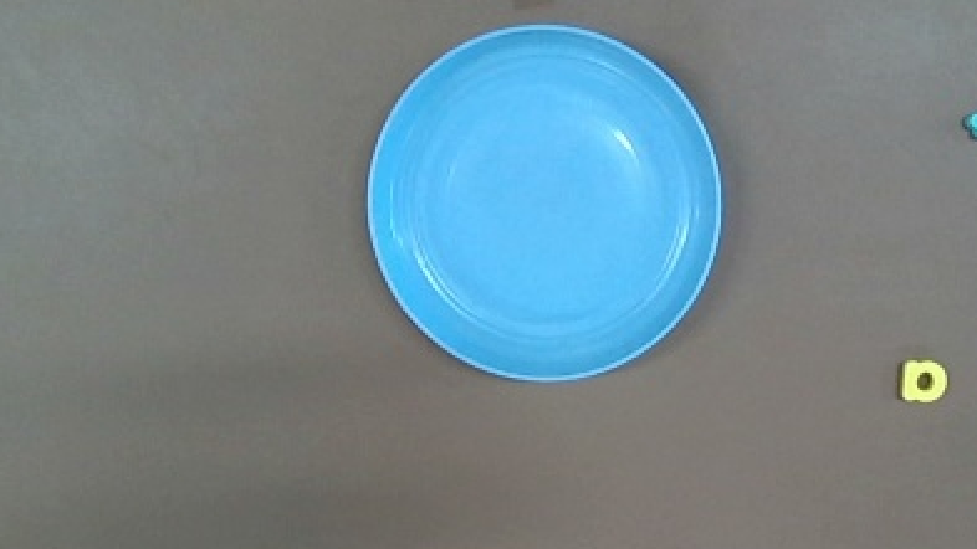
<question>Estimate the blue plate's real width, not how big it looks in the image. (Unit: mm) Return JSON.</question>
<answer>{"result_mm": 199}</answer>
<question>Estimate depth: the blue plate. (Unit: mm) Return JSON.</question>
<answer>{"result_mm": 555}</answer>
